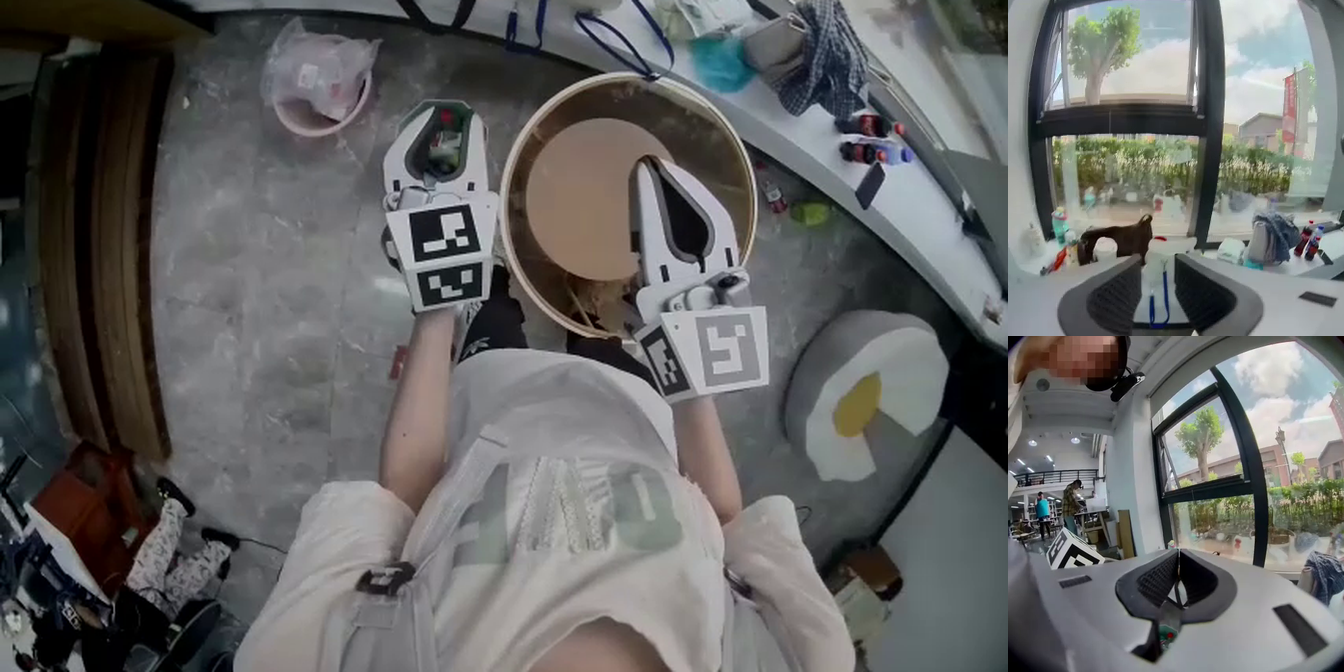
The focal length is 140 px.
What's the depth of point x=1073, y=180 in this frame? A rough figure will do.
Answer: 31 in
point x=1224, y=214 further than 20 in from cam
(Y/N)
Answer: Y
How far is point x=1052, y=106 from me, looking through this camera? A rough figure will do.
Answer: 24 in
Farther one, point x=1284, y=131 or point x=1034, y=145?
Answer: point x=1284, y=131
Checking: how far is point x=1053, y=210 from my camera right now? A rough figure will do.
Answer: 27 in
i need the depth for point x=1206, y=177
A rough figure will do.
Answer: 26 in
